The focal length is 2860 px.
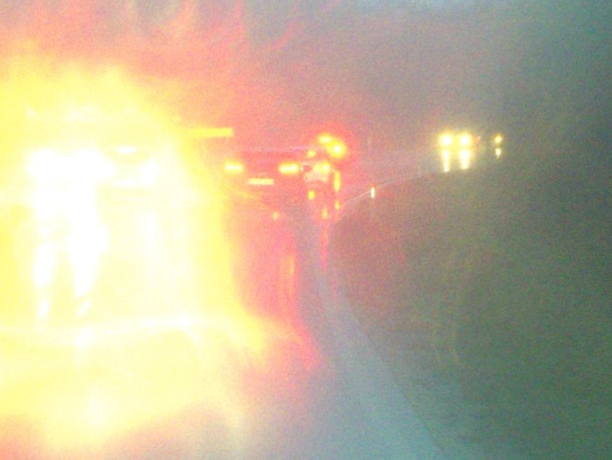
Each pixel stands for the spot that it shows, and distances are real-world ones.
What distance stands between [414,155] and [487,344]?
33535 millimetres

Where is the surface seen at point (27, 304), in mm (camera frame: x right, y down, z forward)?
(-2048, 545, 21034)

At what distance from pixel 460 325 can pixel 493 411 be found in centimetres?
729

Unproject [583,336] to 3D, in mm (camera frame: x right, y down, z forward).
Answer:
(2160, 821, 22508)

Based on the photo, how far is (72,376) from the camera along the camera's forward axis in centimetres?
2102

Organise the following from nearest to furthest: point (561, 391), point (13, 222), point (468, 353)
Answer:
point (561, 391) → point (13, 222) → point (468, 353)

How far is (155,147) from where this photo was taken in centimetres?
7238

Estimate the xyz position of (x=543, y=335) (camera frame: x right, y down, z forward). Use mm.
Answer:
(1910, 845, 23283)

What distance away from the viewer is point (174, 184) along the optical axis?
7242 centimetres

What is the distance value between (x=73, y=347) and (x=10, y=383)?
21.2 inches

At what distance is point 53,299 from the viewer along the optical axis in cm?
2101

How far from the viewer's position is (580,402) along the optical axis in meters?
17.7

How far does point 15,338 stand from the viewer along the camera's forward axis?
21061mm

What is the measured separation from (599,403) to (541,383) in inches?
24.0

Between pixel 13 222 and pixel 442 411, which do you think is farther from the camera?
pixel 13 222

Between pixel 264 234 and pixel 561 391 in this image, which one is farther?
pixel 264 234

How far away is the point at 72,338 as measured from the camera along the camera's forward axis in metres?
20.9

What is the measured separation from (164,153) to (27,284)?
51797 millimetres

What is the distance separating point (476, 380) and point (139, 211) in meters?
52.3

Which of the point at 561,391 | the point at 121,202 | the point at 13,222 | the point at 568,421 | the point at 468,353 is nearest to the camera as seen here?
the point at 568,421

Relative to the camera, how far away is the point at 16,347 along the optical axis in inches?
825

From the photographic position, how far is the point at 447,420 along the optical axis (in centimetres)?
1717

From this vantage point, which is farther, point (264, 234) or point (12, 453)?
point (264, 234)
